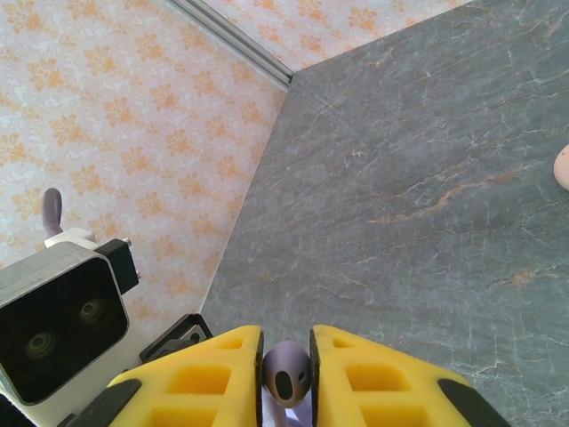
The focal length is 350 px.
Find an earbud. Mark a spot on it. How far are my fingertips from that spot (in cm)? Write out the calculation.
Where the fingertips would meet: at (289, 341), depth ~ 9.3 cm
Earbud: at (287, 373), depth ~ 8.3 cm
Forward = object depth - fingertip depth = 8.3 - 9.3 = -1.0 cm
Right of the fingertips ~ 0.0 cm
Down from the fingertips ~ 0.4 cm
Distance = sqrt(forward**2 + right**2 + down**2) = sqrt((-1.0)**2 + 0.0**2 + 0.4**2) = 1.1 cm
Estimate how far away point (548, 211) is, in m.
0.294
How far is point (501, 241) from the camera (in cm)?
31.4
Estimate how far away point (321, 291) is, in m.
0.467
